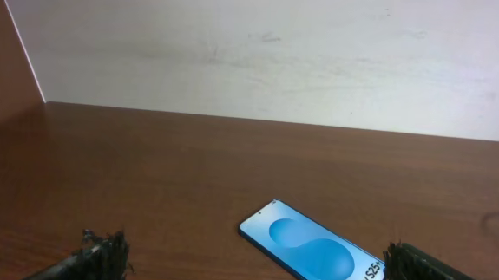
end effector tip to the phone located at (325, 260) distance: 9.0 in
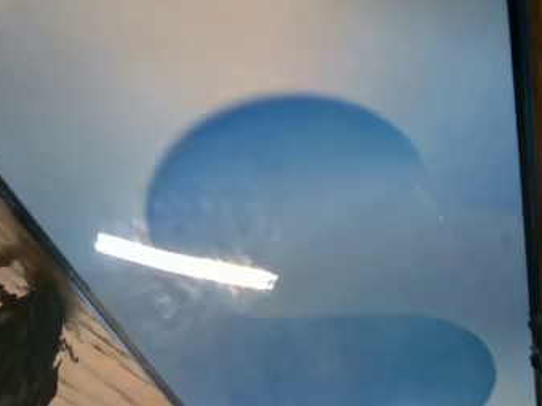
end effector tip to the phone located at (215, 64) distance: 2.0 in
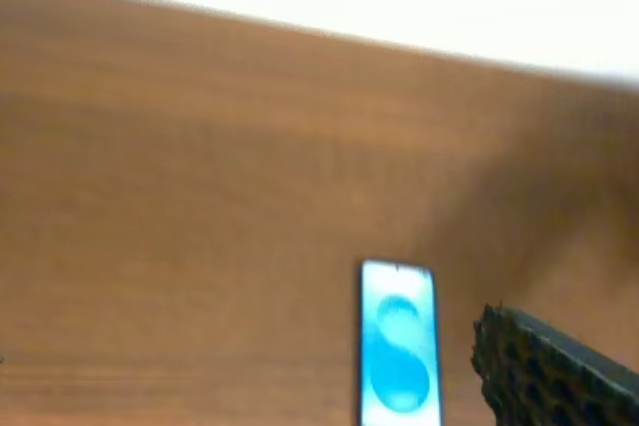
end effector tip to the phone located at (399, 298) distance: 17.2 in
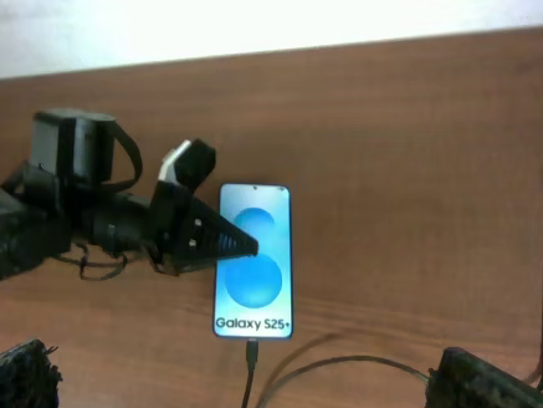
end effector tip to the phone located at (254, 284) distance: 11.8 in
